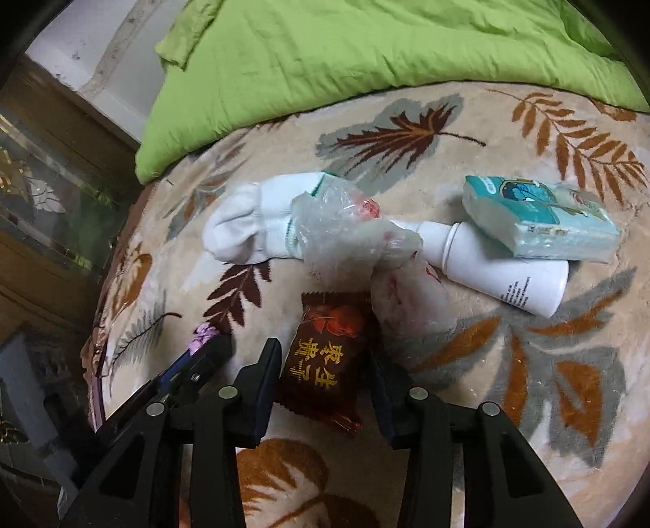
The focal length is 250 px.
Measured from the camera, the farther of the spot at [456, 295] and the spot at [174, 459] is the spot at [456, 295].
Seen from the camera, the spot at [144, 110] lies further off than the spot at [462, 99] by about 479 millimetres.
Of the two, the spot at [405, 234] and the spot at [217, 165], the farther is the spot at [217, 165].
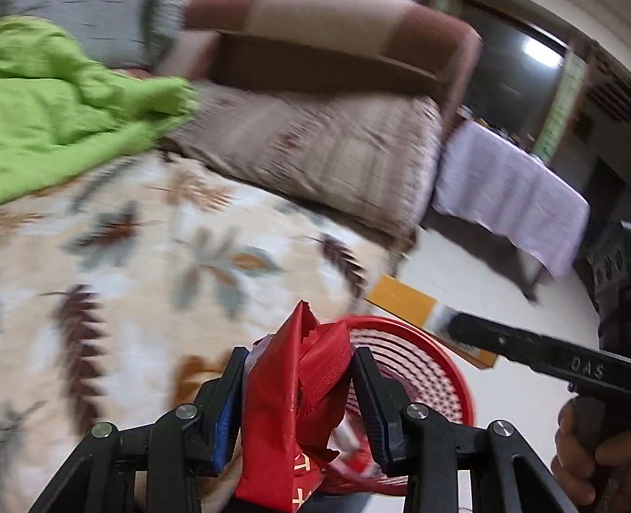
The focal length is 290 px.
Measured from the camera, the farther of the spot at [223, 236] and the spot at [237, 317] is the spot at [223, 236].
Of the two, the spot at [222, 107] and the spot at [497, 262], the farther is the spot at [497, 262].
